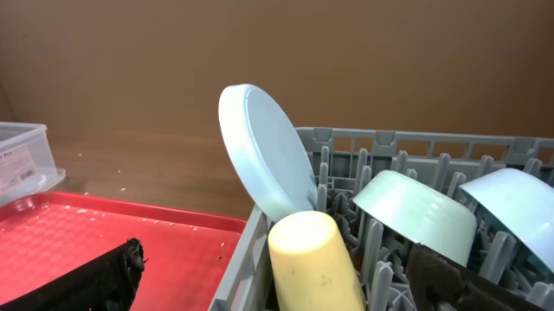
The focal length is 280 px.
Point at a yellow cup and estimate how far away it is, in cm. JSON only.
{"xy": [318, 286], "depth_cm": 20.6}
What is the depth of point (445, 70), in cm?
52.0
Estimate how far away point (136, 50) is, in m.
0.658
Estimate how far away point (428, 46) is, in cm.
51.0
